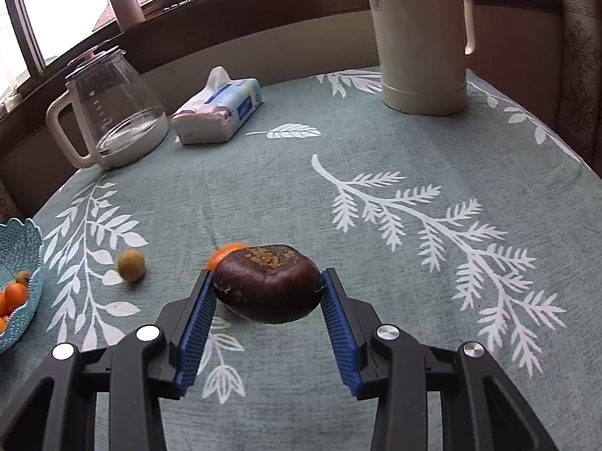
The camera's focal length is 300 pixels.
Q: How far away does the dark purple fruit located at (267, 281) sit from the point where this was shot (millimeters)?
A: about 105 mm
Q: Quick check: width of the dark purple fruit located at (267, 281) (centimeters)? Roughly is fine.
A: about 4 cm
